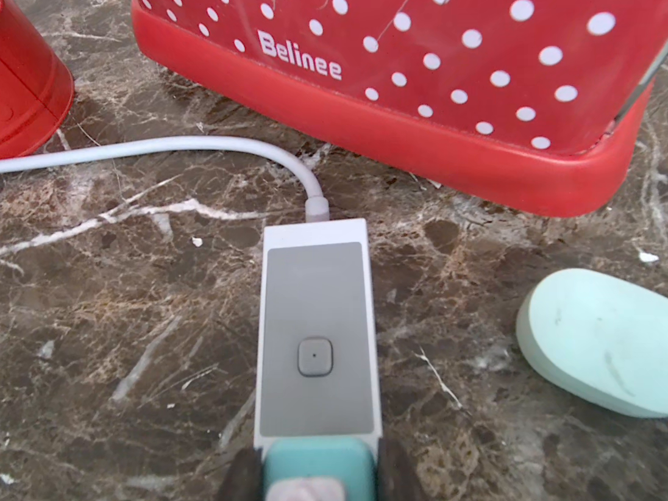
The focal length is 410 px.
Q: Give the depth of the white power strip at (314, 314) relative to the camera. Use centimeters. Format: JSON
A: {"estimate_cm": 15.3}
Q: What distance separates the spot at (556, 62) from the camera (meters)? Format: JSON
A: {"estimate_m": 0.128}
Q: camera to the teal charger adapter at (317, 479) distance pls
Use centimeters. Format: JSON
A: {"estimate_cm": 8.1}
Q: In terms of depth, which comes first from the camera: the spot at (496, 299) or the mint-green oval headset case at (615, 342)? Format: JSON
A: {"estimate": "mint-green oval headset case at (615, 342)"}
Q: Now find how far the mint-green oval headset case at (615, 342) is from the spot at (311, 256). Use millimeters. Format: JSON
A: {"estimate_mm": 110}
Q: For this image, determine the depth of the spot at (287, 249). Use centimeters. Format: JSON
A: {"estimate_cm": 16.5}
